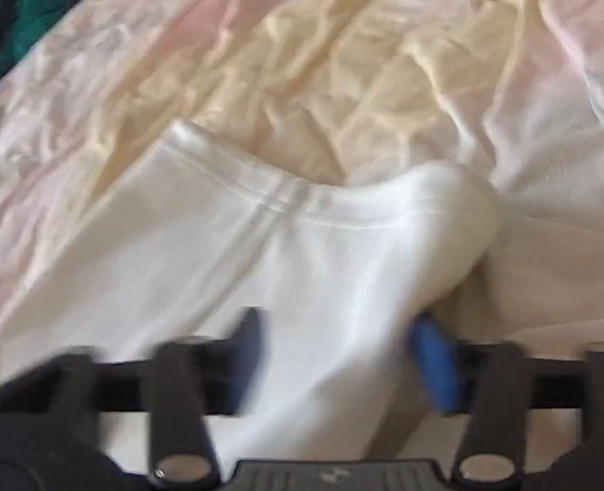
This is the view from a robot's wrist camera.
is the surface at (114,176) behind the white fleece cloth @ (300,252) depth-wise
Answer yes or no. yes
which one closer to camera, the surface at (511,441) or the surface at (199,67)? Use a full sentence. When the surface at (511,441) and the surface at (199,67) are compared by distance to the camera, the closer is the surface at (511,441).
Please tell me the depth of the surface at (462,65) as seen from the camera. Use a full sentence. The camera is separated from the surface at (462,65) by 24.7 cm.
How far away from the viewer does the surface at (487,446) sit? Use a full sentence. The surface at (487,446) lies at roughly 6.3 cm from the camera.
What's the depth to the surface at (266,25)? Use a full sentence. The surface at (266,25) sits 36.7 cm from the camera.
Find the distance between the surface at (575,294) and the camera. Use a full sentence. In this image, the depth of the surface at (575,294) is roughly 15.9 cm.
